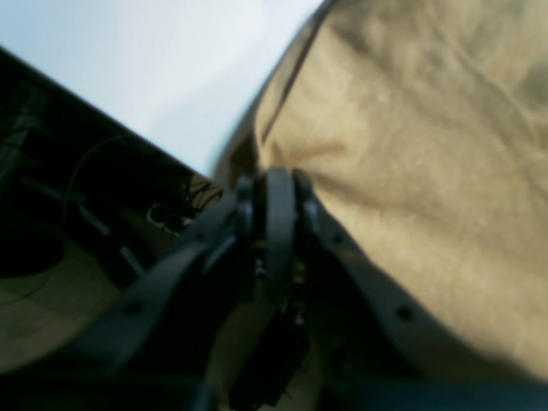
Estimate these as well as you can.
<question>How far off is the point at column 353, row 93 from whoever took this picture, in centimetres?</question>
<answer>12.9</answer>
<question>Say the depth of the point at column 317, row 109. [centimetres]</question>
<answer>12.5</answer>
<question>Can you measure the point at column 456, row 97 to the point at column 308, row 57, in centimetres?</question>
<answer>6.4</answer>
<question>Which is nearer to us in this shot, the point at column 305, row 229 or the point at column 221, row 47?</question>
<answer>point at column 305, row 229</answer>
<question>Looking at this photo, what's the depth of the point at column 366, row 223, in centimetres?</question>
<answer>13.2</answer>
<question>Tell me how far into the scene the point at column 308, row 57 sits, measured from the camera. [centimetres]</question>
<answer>12.5</answer>
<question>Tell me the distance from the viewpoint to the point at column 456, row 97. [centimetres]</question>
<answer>13.4</answer>
